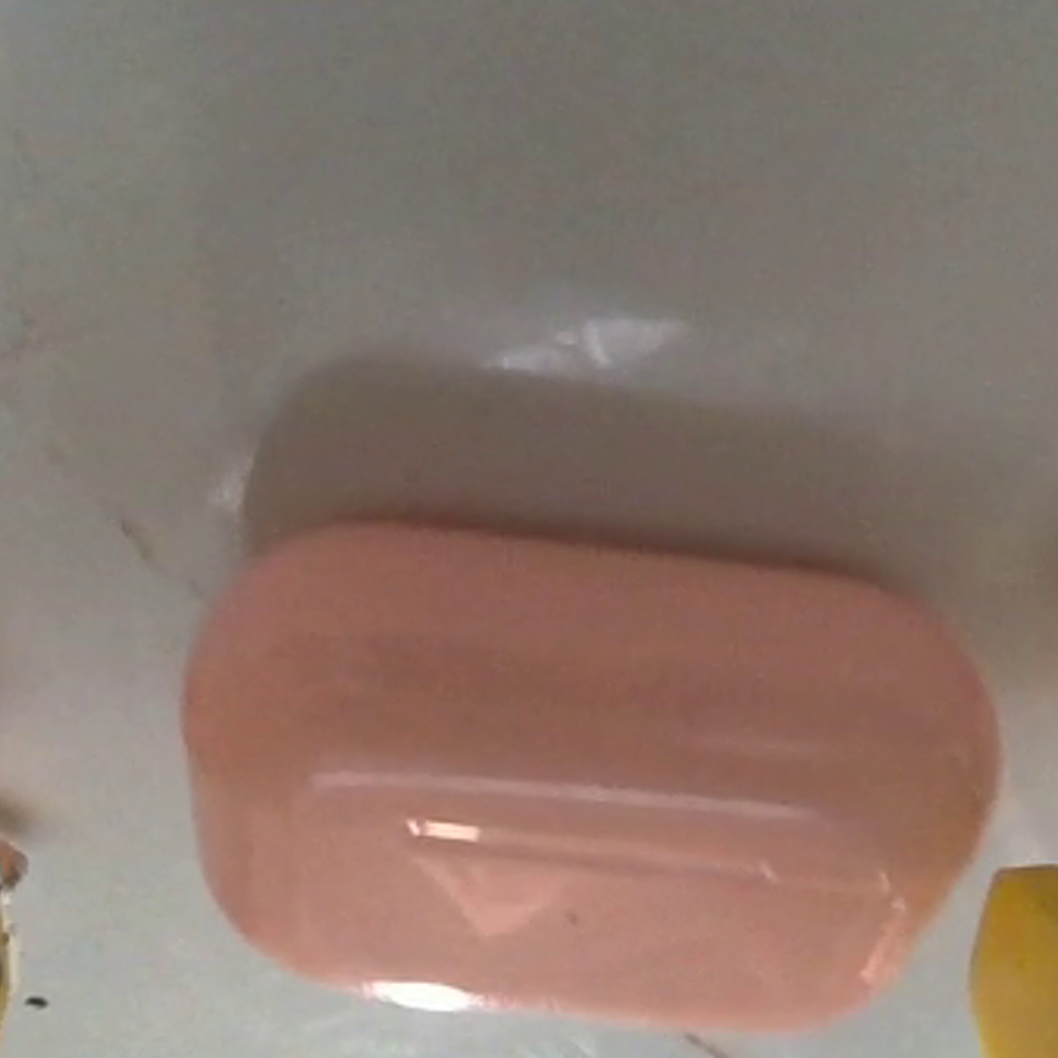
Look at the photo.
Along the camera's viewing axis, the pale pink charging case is 8.4 cm out.
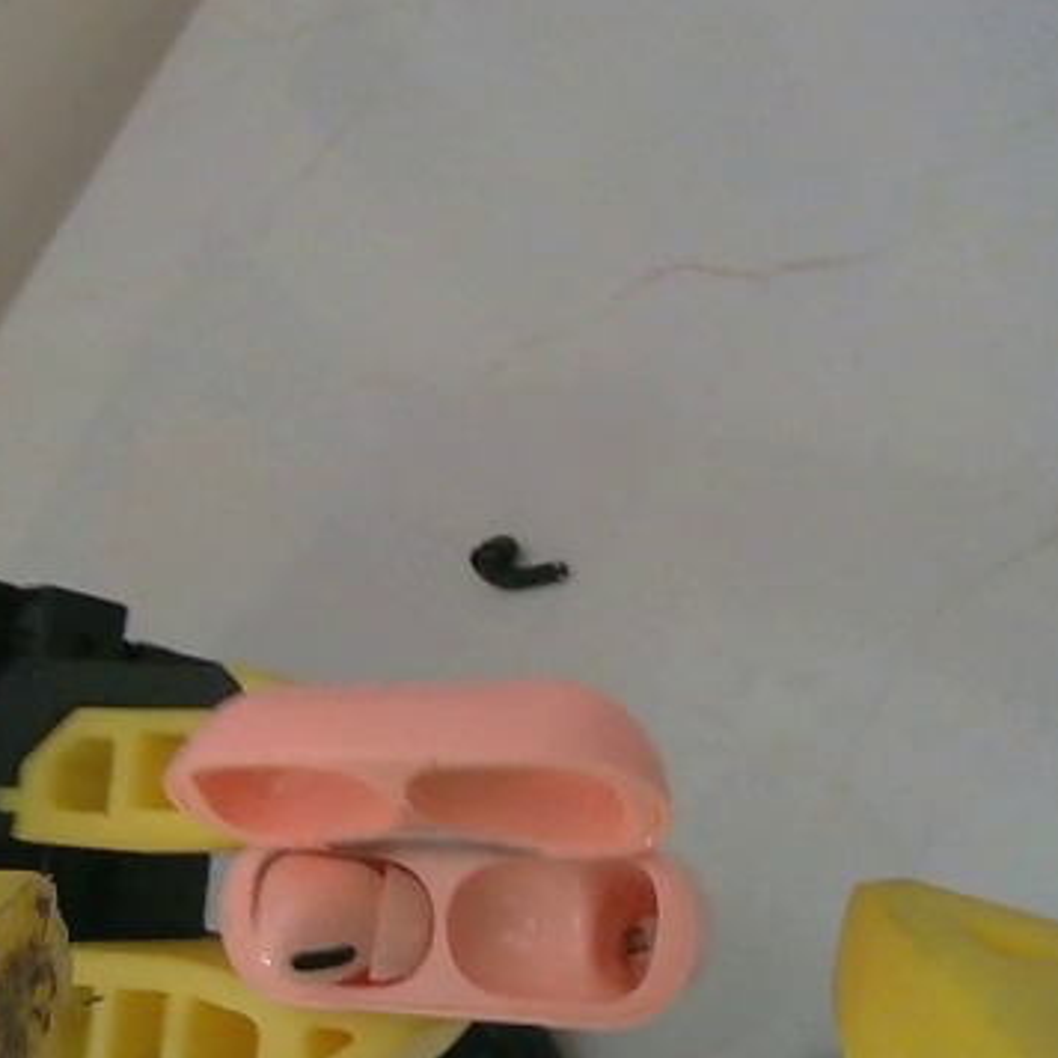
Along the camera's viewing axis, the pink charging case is 13.7 cm out.
